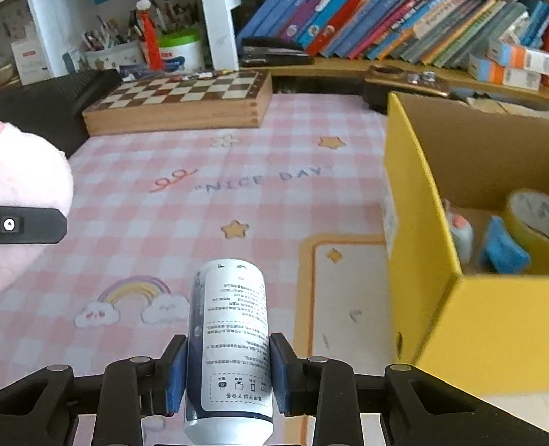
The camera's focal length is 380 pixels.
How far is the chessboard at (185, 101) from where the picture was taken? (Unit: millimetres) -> 515 millimetres.
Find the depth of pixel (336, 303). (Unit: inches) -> 11.2 inches.
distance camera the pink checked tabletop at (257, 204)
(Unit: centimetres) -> 38.8 centimetres.
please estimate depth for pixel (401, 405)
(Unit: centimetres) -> 6.9 centimetres.
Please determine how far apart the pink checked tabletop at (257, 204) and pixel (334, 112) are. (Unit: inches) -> 10.2 inches.
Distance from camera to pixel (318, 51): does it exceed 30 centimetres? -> Yep.
